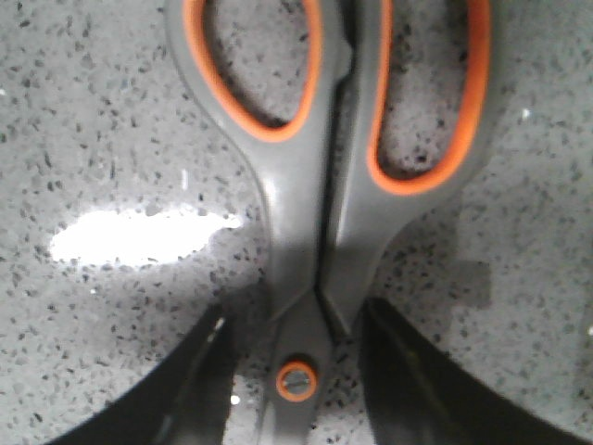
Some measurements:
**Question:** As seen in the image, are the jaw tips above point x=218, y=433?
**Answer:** Yes

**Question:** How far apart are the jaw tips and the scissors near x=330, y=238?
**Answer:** Approximately 2.7 cm

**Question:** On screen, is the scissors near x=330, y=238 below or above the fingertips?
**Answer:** Above

